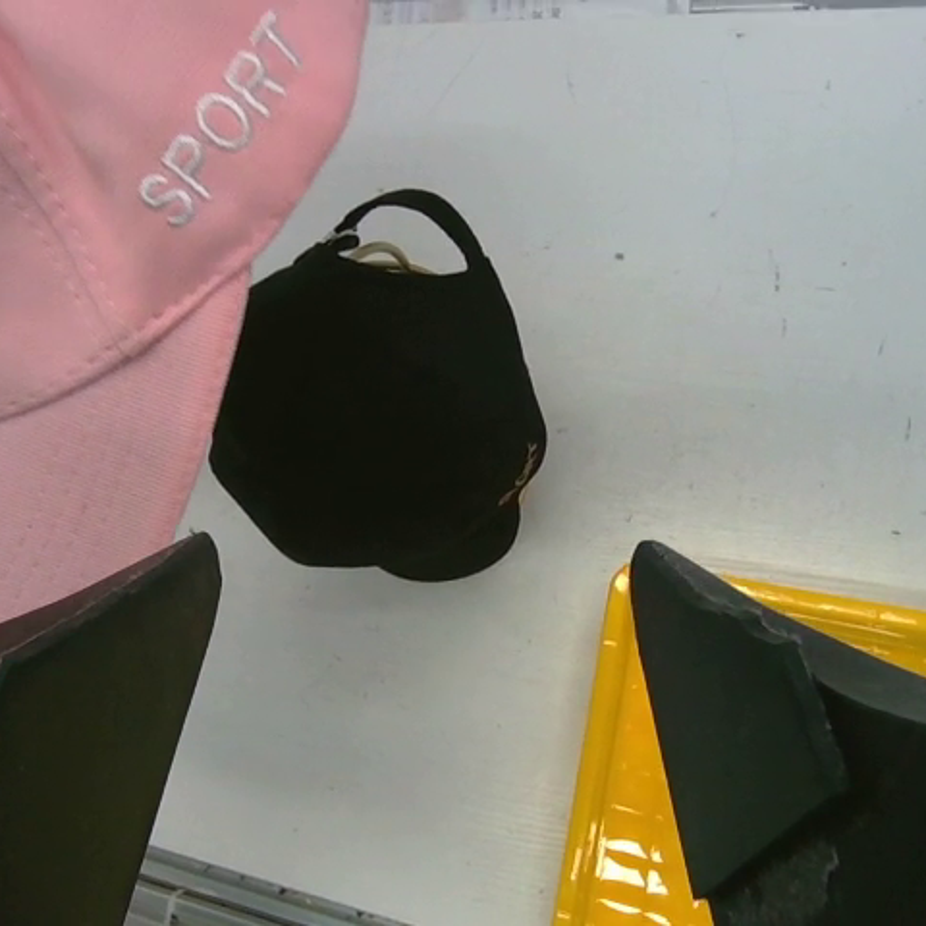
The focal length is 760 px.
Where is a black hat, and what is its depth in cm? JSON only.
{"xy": [382, 438], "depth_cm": 33.2}
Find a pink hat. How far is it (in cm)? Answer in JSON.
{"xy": [70, 172], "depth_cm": 14.3}
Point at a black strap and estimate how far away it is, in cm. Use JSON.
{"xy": [421, 201], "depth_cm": 35.8}
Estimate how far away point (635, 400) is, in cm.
53.5
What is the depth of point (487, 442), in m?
0.359
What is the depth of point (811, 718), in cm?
7.6
